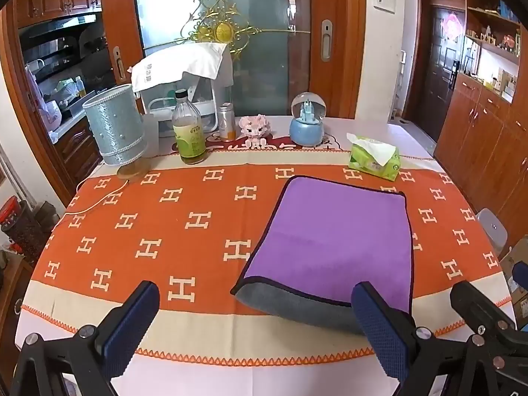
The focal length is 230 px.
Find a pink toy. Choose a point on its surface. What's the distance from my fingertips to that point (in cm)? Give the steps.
Where the fingertips would meet: at (252, 277), depth ≈ 13.1 cm
Pink toy: at (254, 128), depth ≈ 60.4 cm
Forward = object depth − fingertip depth = 60.4 − 13.1 = 47.3 cm
Right of the fingertips ≈ 0.6 cm
Down from the fingertips ≈ -28.4 cm
Straight-line distance = √(forward² + right² + down²) = √(47.3² + 0.6² + (-28.4)²) = 55.2 cm
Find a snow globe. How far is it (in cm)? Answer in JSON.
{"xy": [307, 119], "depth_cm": 58.2}
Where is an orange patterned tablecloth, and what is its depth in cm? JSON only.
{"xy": [165, 227], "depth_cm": 44.2}
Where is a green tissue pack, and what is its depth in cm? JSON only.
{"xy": [375, 158], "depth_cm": 46.9}
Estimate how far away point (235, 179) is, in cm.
53.4
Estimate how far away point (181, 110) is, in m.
0.49
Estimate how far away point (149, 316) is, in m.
0.09
